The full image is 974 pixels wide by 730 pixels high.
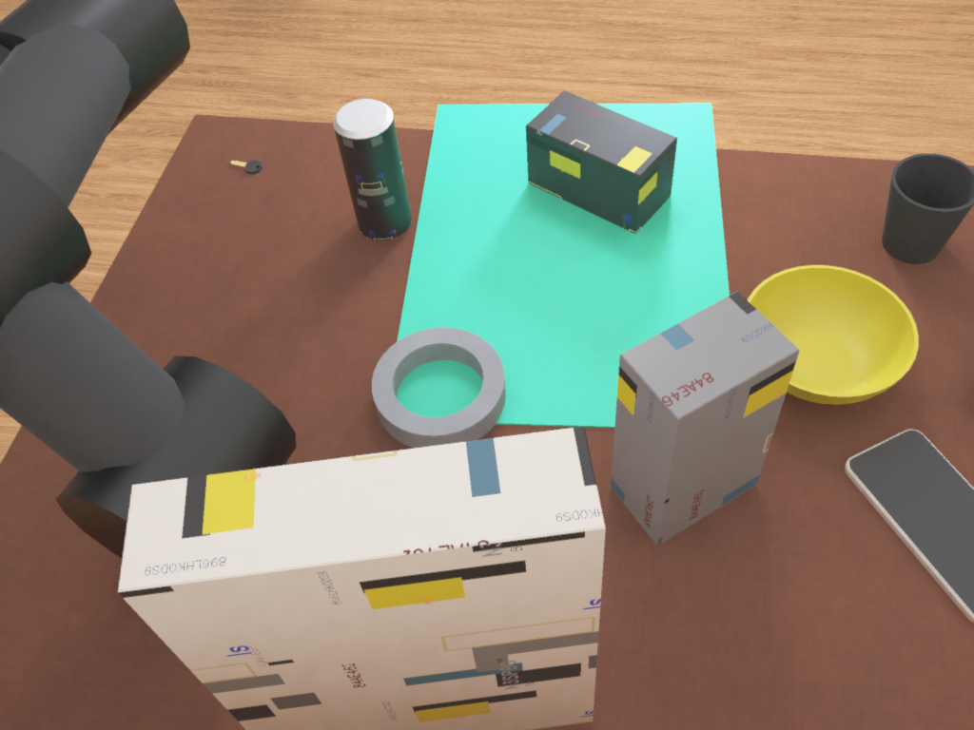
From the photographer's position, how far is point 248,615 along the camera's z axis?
445 mm

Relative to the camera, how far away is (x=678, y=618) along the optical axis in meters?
0.679

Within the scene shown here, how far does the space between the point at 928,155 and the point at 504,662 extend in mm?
598

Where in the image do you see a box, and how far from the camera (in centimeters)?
(600, 161), 86.5 centimeters

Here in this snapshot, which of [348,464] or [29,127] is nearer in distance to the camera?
[348,464]

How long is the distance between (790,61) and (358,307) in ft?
4.898

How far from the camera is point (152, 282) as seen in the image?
91.3 centimetres

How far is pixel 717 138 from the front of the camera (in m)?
1.886

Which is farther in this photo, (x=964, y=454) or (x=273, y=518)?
(x=964, y=454)

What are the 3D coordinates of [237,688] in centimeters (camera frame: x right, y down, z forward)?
(-13.6, 17.7, 51.9)

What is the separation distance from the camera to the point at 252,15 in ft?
7.409

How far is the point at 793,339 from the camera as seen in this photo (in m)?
0.814

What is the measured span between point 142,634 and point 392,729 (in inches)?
8.57

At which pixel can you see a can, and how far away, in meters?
(373,168), 0.846 meters

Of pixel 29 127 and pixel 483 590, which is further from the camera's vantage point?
pixel 29 127

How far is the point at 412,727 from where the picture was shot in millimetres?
607

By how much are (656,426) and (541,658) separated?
16.6 centimetres

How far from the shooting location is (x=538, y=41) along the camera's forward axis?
83.43 inches

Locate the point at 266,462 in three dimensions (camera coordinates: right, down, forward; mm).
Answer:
(-149, 66, 642)
